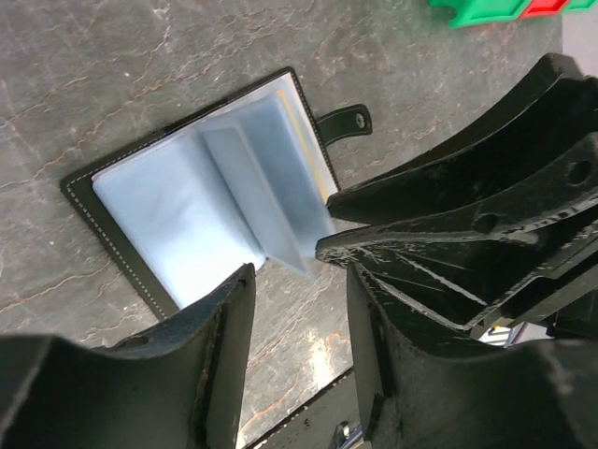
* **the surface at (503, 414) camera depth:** 1.5 in
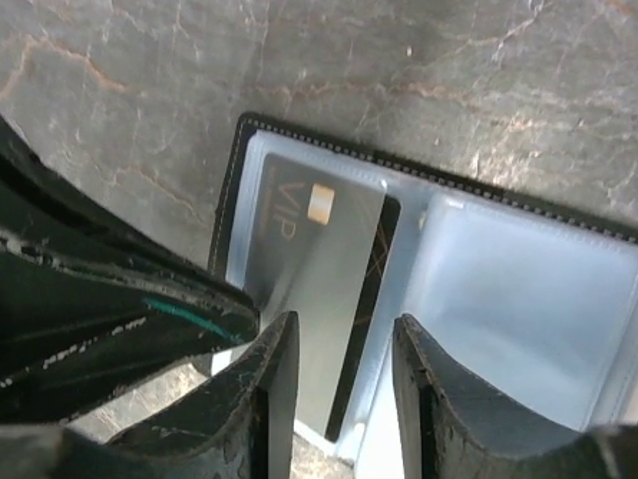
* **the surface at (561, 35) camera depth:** 5.8 in
